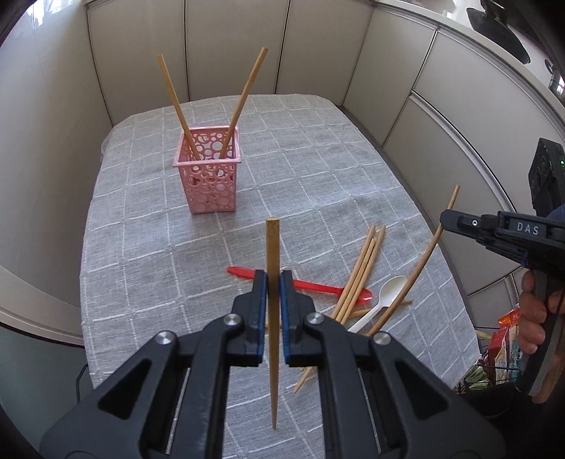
Question: closest to cam between point [282, 400] and point [431, 112]?
Answer: Point [282, 400].

Question: closest to cam between point [100, 118] and point [143, 206]?
Answer: Point [143, 206].

Question: closest to cam between point [166, 264] and point [281, 195]?
Answer: Point [166, 264].

Question: How far does the camera sit from point [248, 52] (inches)?
Answer: About 26.6 in.

Question: Find the real distance, not the image one, between point [143, 206] and point [281, 195]. Measure in inches.
Answer: About 8.4 in.

